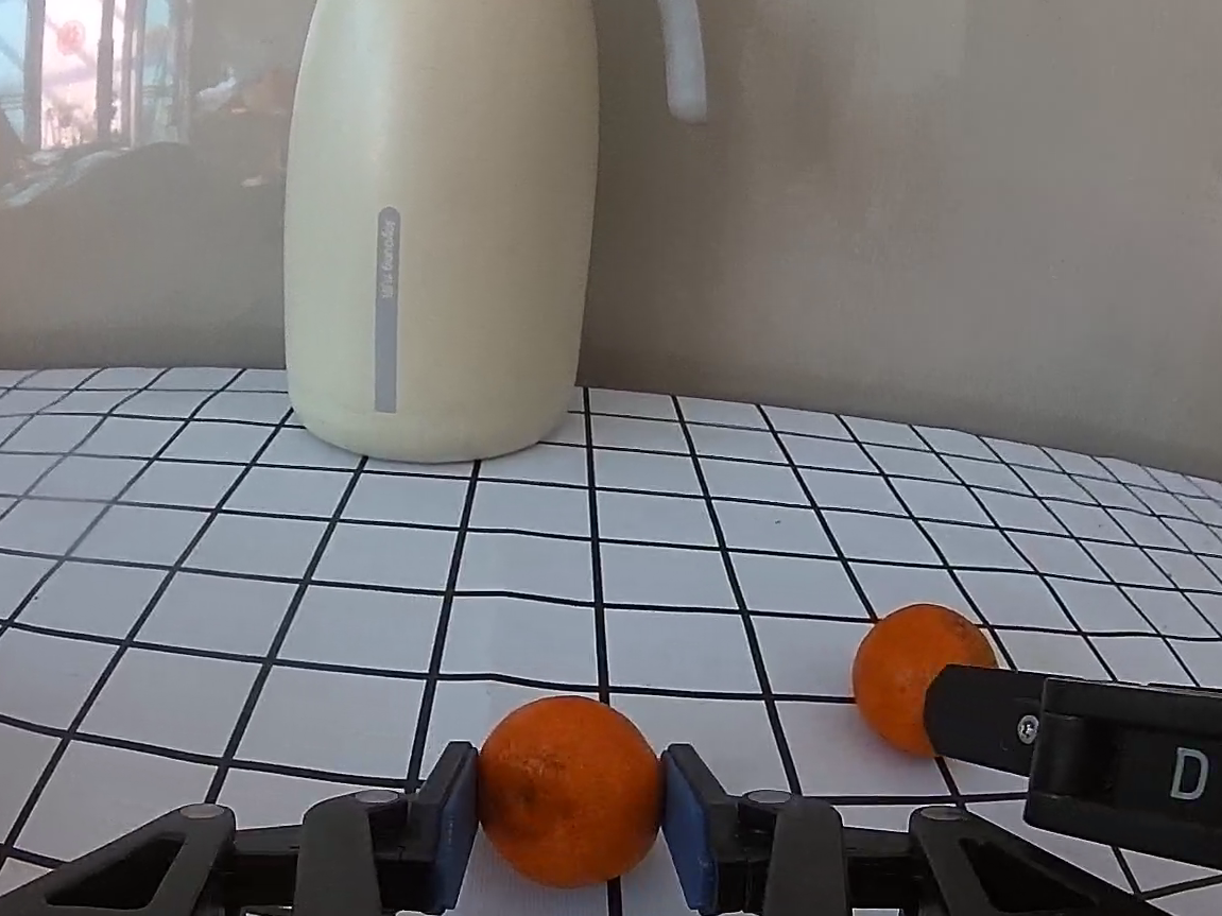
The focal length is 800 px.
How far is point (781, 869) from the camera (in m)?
0.08
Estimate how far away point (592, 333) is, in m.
0.42
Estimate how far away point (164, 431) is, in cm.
32.4
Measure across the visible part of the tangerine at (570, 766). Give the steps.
Real span ~ 3.6 cm
Endpoints: (570, 696), (570, 887)
Apparent span = 887 - 696 = 191 px
